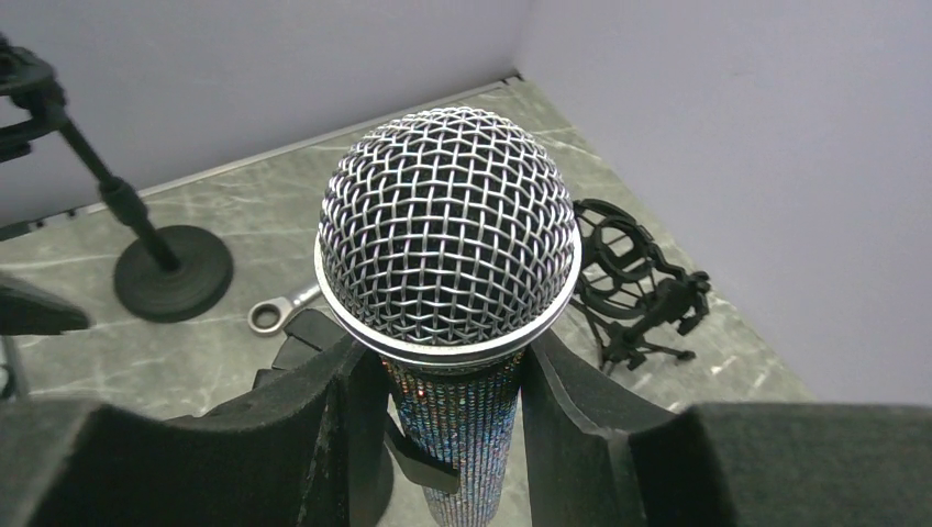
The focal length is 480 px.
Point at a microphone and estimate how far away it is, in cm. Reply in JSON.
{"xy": [447, 247], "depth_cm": 7.9}
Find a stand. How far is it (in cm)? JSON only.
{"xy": [173, 275], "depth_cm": 47.7}
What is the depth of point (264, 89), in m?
0.57
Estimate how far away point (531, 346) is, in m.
0.11
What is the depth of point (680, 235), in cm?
64.9
